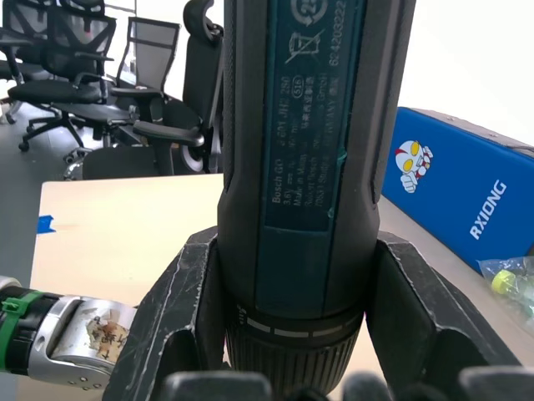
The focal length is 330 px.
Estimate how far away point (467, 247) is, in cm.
53.1
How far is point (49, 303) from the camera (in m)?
0.235
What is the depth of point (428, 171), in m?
0.607
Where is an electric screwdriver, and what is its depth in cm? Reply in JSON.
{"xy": [314, 67], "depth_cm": 5.6}
